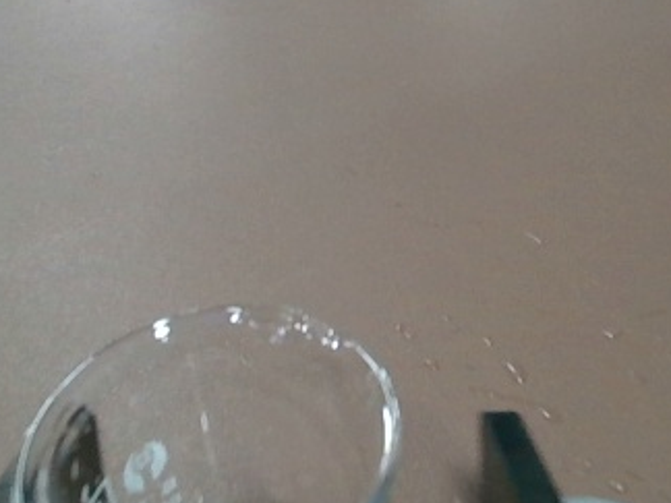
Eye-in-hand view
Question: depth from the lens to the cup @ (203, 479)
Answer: 15.4 cm, roughly.

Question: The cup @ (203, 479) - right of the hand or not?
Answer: No

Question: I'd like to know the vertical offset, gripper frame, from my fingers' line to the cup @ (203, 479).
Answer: Move 0.4 cm down.

